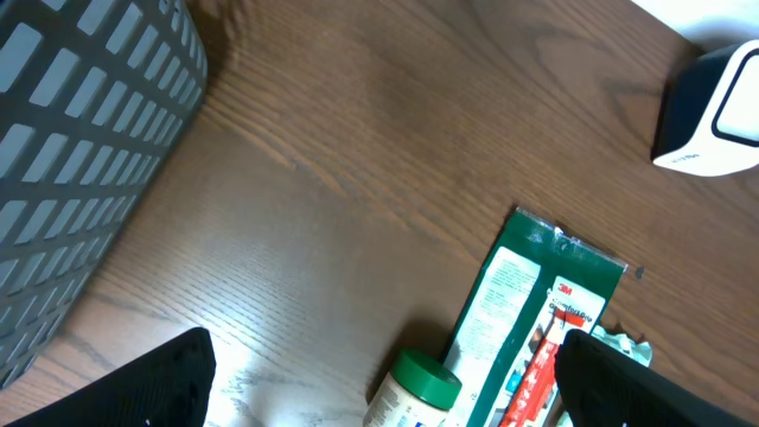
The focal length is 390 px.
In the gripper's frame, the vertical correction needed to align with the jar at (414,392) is 219 mm down.
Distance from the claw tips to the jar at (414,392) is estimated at 275 mm.
